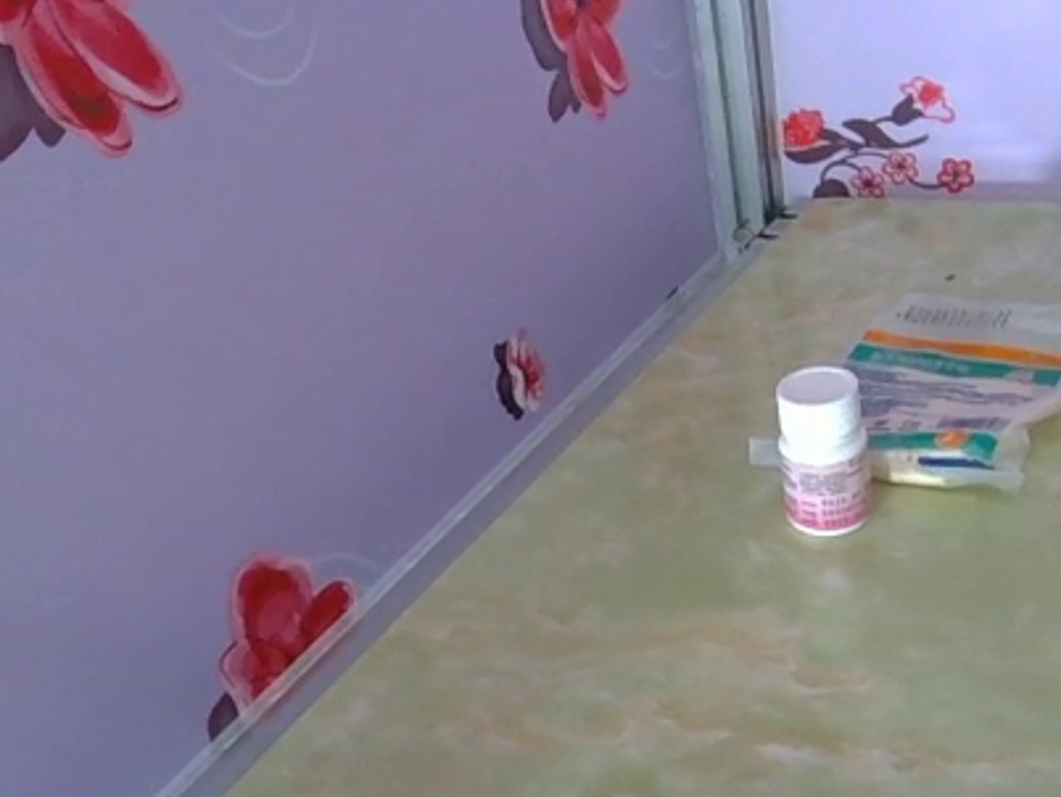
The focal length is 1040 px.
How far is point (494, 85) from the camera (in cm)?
46.5
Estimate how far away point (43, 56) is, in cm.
30.5
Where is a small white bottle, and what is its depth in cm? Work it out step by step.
Position in the image: (822, 431)
Edges: (817, 367), (829, 533)
Span in pixels = √((829 - 817)² + (533 - 367)²) = 166 px
Physical span ≈ 5.5 cm
Distance = focal length · physical span / span in pixels = 1040 · 5.5 / 166 = 34.5 cm
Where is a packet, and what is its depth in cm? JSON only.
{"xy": [956, 376], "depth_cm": 39.9}
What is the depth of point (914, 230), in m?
0.53
